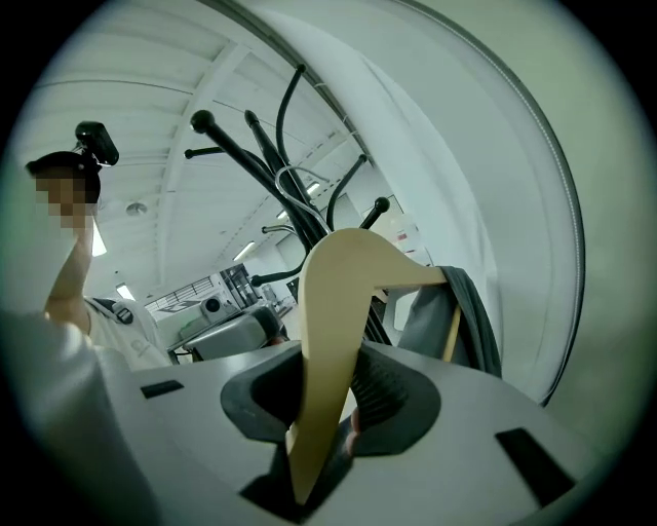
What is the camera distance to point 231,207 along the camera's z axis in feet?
7.82

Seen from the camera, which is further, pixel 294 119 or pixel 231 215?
pixel 231 215

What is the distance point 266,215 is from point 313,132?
85.27 inches

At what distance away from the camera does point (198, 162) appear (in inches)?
47.46

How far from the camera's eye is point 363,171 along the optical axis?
3720 mm

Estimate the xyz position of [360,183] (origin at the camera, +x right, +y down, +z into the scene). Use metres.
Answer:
(0.824, -2.083, 3.824)

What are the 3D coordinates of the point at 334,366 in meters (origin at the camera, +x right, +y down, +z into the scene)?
(0.003, 0.065, 0.086)

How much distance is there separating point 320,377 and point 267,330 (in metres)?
0.05

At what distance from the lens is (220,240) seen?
3.20 meters

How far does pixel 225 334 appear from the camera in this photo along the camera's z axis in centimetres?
9.2

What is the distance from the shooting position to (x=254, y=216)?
310.6 centimetres

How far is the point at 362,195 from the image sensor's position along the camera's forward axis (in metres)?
3.87

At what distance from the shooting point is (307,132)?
171.1 cm

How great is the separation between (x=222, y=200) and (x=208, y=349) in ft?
9.04

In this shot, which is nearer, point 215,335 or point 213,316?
point 215,335

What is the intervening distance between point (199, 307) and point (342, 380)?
17.2 cm

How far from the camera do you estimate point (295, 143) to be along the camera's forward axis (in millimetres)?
1825

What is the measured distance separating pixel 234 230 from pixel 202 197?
156.0 cm

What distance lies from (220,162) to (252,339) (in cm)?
217.6

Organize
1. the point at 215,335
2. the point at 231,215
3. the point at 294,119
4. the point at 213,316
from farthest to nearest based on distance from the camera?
1. the point at 231,215
2. the point at 294,119
3. the point at 213,316
4. the point at 215,335

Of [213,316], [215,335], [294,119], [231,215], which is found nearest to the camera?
[215,335]

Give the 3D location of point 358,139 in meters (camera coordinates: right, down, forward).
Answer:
(0.474, -2.003, 2.129)
